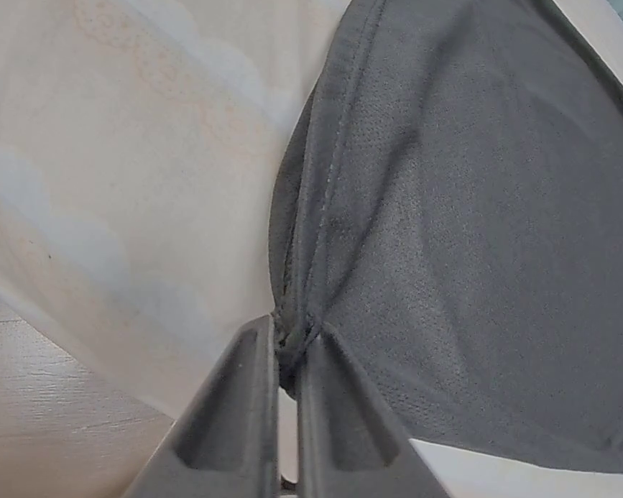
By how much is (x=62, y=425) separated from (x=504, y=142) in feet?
1.80

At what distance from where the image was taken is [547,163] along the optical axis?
0.705 ft

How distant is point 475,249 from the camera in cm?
16.3

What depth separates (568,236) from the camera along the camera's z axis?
211mm

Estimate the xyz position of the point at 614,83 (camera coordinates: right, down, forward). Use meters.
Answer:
(0.364, -0.168, 0.341)

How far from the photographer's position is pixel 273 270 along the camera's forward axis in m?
0.11

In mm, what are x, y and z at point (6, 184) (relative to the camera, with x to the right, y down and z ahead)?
(-85, -13, 85)

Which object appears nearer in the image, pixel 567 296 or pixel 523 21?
pixel 567 296

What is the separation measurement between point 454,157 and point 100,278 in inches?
6.05

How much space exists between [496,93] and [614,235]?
15.5 cm

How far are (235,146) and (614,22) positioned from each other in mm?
1192

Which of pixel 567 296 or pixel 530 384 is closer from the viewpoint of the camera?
pixel 530 384

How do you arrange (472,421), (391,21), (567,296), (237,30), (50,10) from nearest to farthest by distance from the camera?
(50,10) < (237,30) < (472,421) < (391,21) < (567,296)

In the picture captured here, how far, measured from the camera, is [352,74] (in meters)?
0.14

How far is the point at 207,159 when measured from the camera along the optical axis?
108 mm

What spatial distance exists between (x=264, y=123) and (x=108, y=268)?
6.7cm

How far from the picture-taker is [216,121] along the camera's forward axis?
0.366ft

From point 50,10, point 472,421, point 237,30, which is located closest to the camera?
point 50,10

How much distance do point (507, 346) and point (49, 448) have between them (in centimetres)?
51.1

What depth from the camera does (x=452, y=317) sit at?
14.6 cm

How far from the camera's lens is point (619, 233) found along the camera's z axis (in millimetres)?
254

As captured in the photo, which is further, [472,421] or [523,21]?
[523,21]

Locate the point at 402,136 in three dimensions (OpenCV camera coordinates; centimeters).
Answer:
(3.9, -4.5, 14.8)
